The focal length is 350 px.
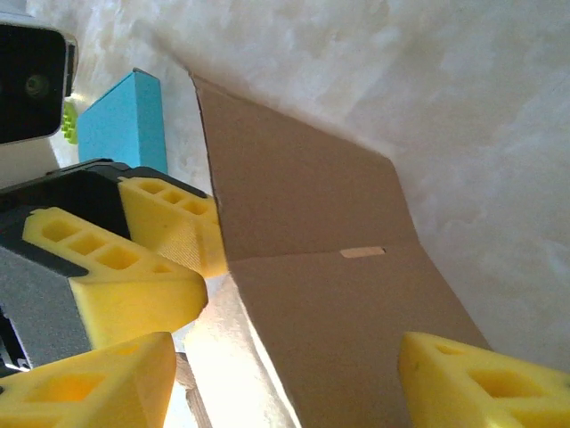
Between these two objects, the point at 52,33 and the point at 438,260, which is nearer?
the point at 52,33

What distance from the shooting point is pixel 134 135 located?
1.143 feet

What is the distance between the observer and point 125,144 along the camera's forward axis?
35.9cm

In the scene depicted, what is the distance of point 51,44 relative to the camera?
126 mm

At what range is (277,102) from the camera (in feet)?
0.90

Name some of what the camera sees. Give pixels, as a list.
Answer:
- cardboard panel (338,295)

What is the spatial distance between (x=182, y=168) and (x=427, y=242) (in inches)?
9.44

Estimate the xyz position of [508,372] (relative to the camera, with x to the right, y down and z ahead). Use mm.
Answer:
(45, 31, 70)

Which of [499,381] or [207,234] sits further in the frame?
[207,234]

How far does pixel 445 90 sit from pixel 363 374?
0.17 meters

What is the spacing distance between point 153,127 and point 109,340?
0.30m

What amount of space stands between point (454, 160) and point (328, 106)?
0.310 feet

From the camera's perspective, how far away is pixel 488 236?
7.24 inches

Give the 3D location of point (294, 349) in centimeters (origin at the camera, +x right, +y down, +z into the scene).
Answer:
(0.3, 3.7, 9.8)

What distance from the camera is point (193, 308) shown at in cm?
11.7

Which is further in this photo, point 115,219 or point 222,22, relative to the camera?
point 222,22

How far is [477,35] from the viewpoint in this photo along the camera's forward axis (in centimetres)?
19.1

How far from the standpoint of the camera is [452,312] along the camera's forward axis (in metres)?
0.17
